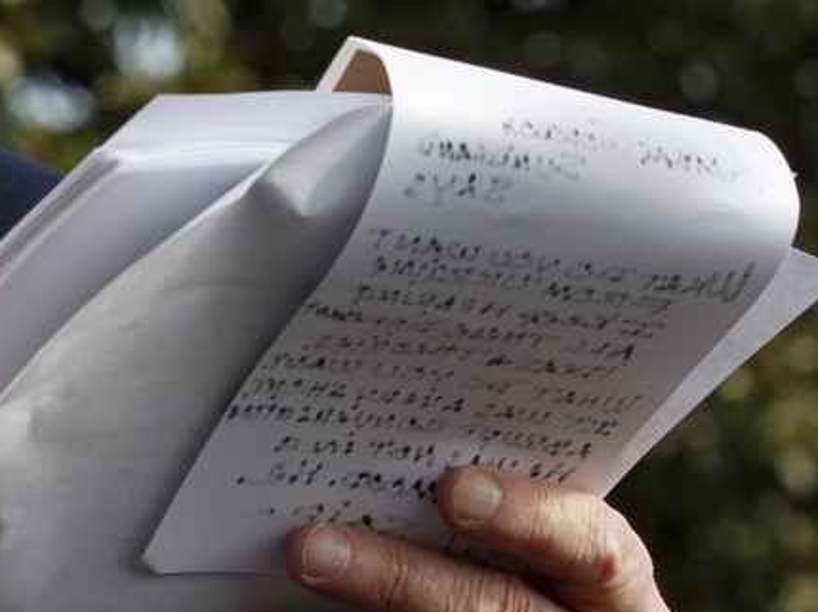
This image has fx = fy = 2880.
- the handwritten note camera depth: 689 mm
- Euclidean the spot at (x=140, y=306)–the handwritten note at (x=487, y=306): 83 mm
- the spot at (x=384, y=460) depth value: 723 mm
- line length the spot at (x=447, y=540) to the spot at (x=424, y=363): 66 mm
- estimated depth of the spot at (x=140, y=306): 673 mm
- camera-to-spot at (x=424, y=363) distance: 700 mm
- the spot at (x=447, y=540) depth value: 746 mm
